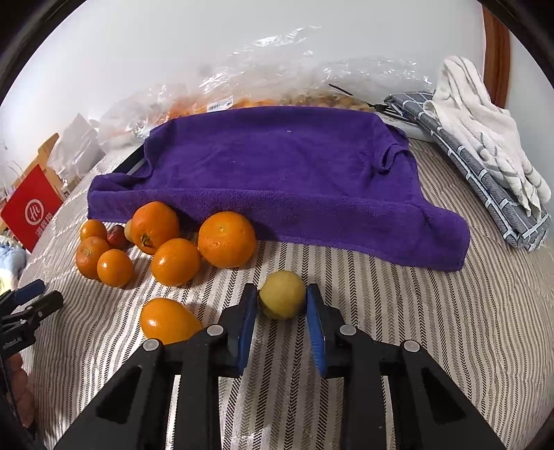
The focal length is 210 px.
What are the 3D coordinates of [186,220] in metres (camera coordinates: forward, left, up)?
(0.156, 0.074, 0.012)

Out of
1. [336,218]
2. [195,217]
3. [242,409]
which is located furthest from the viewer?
[195,217]

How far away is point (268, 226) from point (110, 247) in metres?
0.146

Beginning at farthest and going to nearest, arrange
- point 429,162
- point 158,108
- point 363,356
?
point 158,108, point 429,162, point 363,356

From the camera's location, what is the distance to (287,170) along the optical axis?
20.6 centimetres

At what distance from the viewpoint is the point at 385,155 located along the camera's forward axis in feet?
0.577

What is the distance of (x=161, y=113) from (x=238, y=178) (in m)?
0.280

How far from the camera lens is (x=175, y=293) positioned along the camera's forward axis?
0.132 metres

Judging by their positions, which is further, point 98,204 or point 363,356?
point 98,204

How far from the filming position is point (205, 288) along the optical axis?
13.4cm

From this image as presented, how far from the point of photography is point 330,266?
139 mm

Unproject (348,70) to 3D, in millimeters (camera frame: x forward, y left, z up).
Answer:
(253, -108, 264)

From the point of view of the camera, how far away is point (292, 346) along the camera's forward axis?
107 millimetres

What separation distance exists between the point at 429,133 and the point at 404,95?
0.331ft

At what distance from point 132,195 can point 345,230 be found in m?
0.180

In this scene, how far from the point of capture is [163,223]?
138 millimetres

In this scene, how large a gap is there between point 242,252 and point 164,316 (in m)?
0.061

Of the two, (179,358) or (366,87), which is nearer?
(179,358)

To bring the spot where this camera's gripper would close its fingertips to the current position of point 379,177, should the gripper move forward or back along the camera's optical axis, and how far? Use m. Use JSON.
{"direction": "forward", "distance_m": 0.051}

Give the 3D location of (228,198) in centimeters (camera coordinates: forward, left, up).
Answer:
(13.7, 3.5, 2.5)

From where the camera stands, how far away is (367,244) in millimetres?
138

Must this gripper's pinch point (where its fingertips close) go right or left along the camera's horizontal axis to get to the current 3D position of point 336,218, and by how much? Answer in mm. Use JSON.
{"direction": "right", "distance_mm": 34}

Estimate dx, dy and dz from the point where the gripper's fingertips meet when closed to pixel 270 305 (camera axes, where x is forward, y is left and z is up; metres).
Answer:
(-0.022, 0.007, 0.000)

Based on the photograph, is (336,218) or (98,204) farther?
(98,204)

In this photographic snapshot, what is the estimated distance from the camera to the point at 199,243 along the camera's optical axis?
0.430 feet

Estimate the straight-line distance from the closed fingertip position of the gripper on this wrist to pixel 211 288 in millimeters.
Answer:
48

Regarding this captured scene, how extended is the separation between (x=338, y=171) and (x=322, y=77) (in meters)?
0.224
